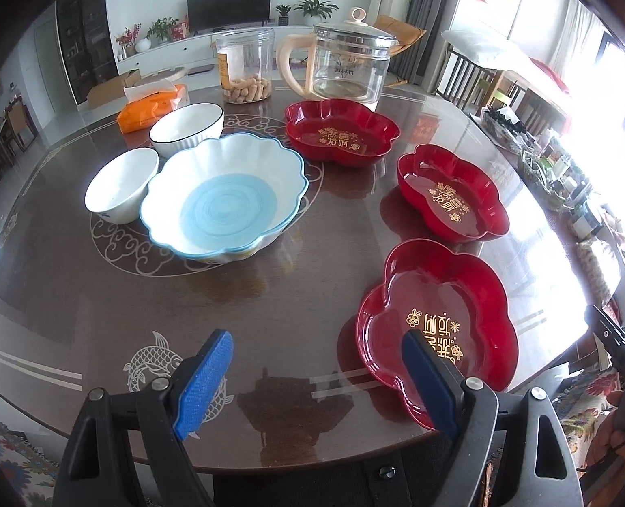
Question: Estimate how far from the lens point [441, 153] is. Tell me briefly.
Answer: 32.9cm.

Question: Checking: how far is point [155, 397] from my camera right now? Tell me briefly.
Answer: Looks like 6.0cm.

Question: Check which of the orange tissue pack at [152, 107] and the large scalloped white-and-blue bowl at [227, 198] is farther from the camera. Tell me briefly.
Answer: The more distant is the orange tissue pack.

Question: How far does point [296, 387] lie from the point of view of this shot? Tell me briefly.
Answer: It's about 18.7cm away.

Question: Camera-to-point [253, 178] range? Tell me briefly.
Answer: Somewhere near 28.9cm.

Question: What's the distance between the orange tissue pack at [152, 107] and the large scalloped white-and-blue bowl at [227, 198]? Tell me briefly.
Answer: Estimated: 32.1cm.

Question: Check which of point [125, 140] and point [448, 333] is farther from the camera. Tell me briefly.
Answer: That's point [125, 140].

